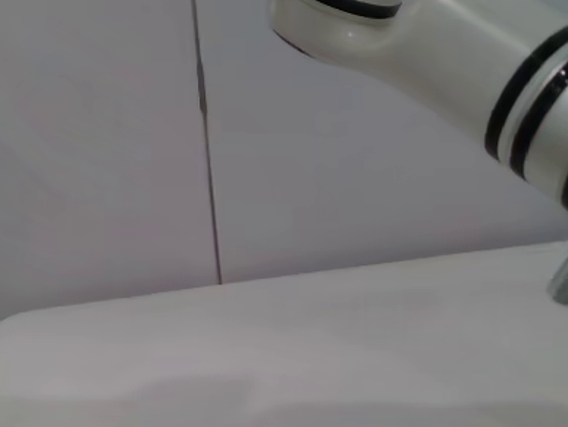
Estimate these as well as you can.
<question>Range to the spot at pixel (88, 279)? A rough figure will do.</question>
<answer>82 cm</answer>
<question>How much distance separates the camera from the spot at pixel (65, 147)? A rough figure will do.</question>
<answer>78 cm</answer>
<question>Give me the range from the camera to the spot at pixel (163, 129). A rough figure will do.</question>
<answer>80 cm</answer>
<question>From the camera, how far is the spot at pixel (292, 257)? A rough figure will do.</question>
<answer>85 cm</answer>
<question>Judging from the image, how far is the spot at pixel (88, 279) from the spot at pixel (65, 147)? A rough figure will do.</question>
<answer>13 cm</answer>
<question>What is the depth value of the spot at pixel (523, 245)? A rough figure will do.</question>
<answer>90 cm</answer>
